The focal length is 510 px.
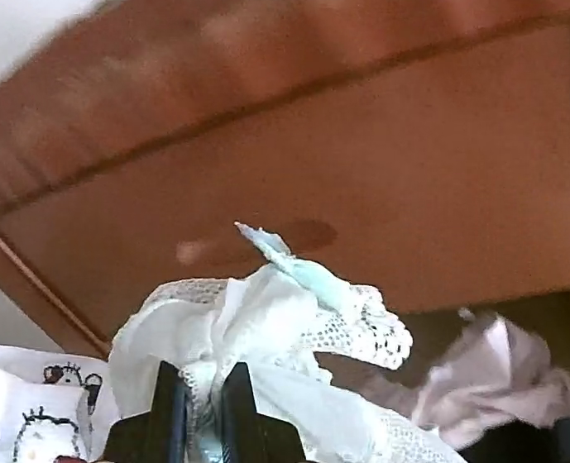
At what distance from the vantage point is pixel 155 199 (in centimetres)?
26.3

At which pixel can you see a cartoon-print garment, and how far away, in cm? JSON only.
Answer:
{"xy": [31, 403], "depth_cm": 20.5}

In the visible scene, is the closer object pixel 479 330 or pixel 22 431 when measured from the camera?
pixel 22 431

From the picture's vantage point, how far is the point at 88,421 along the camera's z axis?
0.208 m

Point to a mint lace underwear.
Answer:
(270, 337)

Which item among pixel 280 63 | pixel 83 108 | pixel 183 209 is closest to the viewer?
pixel 280 63

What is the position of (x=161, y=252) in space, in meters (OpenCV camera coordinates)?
(-0.073, 0.013, 0.295)

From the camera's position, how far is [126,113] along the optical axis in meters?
0.221

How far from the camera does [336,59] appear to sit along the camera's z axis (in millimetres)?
186

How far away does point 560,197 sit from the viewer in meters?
0.207

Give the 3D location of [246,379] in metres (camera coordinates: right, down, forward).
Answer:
(-0.008, 0.033, 0.109)

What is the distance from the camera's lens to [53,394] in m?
0.210

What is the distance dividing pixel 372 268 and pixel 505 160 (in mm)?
94

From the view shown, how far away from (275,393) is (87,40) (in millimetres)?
141

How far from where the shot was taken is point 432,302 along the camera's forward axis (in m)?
0.274

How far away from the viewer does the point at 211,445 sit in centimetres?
11.6

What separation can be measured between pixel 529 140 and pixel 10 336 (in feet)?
5.017

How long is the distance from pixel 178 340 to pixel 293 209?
0.140 m

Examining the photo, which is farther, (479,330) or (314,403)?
(479,330)
